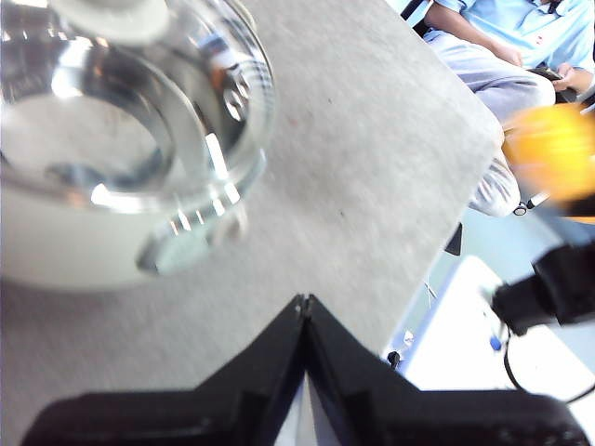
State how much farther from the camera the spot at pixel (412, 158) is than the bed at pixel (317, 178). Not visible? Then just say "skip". skip
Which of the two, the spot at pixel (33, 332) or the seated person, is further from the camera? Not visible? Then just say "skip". The seated person.
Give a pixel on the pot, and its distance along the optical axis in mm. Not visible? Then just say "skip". (83, 252), 251 mm
